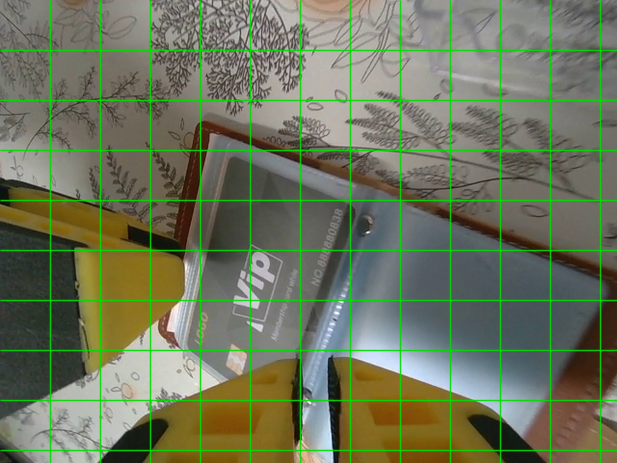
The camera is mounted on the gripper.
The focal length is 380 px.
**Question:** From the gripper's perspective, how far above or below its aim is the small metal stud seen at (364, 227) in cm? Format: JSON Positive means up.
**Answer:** {"up_cm": 2.1}

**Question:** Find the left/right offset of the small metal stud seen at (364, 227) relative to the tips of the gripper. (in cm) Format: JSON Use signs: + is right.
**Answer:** {"right_cm": 1.6}

